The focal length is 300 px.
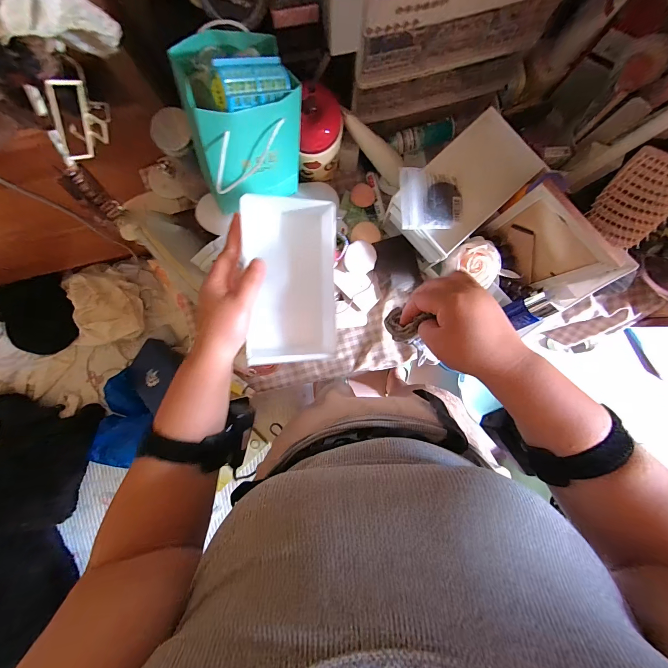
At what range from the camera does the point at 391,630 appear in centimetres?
14.5

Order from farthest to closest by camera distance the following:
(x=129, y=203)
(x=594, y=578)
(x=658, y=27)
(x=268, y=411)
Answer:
1. (x=268, y=411)
2. (x=129, y=203)
3. (x=658, y=27)
4. (x=594, y=578)

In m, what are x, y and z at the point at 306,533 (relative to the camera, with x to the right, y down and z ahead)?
(-0.017, 0.127, 0.192)

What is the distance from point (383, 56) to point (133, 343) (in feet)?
2.72

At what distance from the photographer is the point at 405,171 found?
38.4 cm

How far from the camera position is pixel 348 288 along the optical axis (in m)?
0.49

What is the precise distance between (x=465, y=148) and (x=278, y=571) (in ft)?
1.63

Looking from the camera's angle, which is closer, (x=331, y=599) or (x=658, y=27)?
(x=331, y=599)

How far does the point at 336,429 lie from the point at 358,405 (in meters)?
0.08

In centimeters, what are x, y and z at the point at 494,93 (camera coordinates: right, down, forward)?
(25.2, -37.8, 47.6)

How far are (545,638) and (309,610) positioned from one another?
0.367 ft

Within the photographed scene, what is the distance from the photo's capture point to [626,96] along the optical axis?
0.36 metres

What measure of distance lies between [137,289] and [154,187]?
0.44 metres

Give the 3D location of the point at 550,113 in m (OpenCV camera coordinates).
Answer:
(0.333, -0.340, 0.468)

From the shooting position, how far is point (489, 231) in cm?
45.7

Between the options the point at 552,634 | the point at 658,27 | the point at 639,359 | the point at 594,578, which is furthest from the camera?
the point at 639,359

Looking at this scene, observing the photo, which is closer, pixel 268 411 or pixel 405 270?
pixel 405 270

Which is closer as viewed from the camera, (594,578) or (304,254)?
(594,578)

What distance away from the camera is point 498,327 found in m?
0.27

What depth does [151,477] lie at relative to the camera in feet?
0.91

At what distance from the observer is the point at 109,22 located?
27.3 cm

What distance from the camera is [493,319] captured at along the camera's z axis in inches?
10.76

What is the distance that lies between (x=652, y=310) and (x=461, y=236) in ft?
1.30
